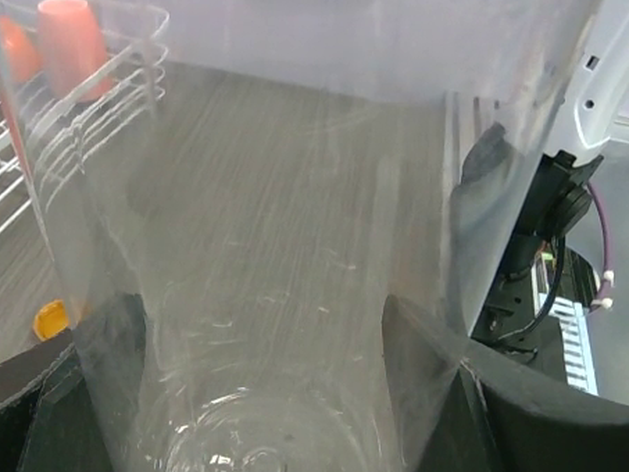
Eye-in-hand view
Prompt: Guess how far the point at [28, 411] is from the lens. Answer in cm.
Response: 7.4 cm

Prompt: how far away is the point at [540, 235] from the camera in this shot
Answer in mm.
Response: 441 mm

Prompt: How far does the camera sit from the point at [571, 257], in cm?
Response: 54.8 cm

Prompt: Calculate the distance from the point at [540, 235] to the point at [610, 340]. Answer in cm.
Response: 12.5 cm

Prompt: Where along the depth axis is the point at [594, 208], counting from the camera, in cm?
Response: 60.6 cm

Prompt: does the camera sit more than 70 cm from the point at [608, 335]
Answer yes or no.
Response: No

